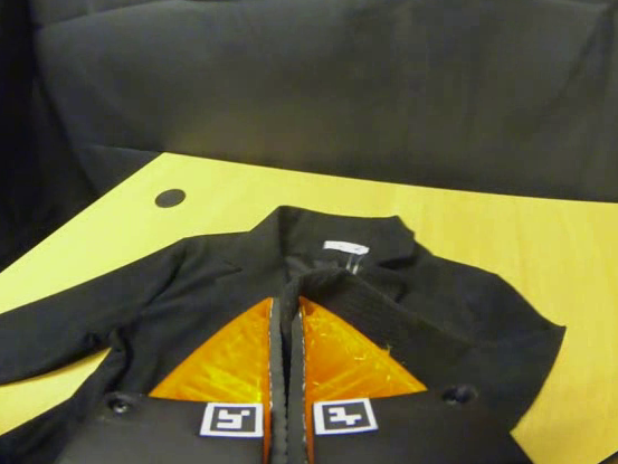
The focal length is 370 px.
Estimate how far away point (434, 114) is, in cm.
50.6
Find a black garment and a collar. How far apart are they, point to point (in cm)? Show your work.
Black garment: pixel (434, 308), depth: about 31.4 cm
Collar: pixel (295, 229), depth: about 46.5 cm
Gap in the image plane: about 14.5 cm
Depth gap = 46.5 - 31.4 = 15.1 cm
Straight-line distance = sqrt(gap in the image plane^2 + depth gap^2) = sqrt(14.5^2 + 15.1^2) = 20.9 cm
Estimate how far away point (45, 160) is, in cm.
90.5
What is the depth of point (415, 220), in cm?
46.3
